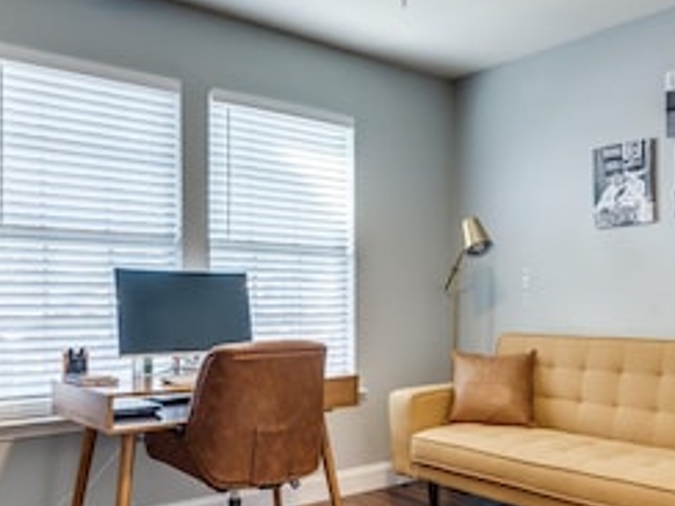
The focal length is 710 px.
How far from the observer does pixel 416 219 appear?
4.30 metres

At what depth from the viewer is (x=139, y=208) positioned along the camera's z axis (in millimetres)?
3150

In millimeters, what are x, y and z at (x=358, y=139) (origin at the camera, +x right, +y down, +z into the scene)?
(97, -619, 4051)

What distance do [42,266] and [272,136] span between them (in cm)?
136

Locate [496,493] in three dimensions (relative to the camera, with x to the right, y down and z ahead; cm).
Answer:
(68, 107, 306)

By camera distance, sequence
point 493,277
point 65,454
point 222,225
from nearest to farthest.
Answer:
point 65,454 → point 222,225 → point 493,277

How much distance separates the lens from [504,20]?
12.0ft

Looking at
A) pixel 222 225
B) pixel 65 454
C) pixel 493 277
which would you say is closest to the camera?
pixel 65 454

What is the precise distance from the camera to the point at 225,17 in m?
3.50

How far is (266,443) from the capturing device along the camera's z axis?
245 centimetres

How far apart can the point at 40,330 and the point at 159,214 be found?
741mm

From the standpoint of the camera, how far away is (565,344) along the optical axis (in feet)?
11.8

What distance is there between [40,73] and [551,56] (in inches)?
105

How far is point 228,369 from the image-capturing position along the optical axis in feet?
7.67

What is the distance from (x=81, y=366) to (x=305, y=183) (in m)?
1.56

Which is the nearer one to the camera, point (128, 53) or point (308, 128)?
point (128, 53)

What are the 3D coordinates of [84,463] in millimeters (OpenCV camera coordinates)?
(-989, 822, 2624)

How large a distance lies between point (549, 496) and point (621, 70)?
2.17 m

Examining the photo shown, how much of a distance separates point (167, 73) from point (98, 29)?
349 millimetres

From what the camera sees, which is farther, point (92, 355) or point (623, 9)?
point (623, 9)

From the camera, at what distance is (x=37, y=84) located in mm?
2889

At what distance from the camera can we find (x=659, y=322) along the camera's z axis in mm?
3511

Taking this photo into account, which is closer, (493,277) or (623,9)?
(623,9)
